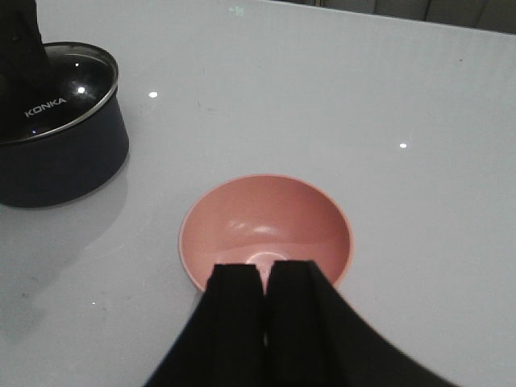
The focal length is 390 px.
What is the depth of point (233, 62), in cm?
63.4
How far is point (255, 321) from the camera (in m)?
0.087
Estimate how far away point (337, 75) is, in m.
0.603
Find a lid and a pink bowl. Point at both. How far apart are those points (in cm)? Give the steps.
Lid: at (81, 82), depth ≈ 41.3 cm
Pink bowl: at (256, 219), depth ≈ 39.4 cm
Gap across the image ≈ 23.0 cm
Depth gap = 41.3 − 39.4 = 1.9 cm
Distance = √(gap across the image² + depth gap²) = √(23.0² + 1.9²) = 23.1 cm
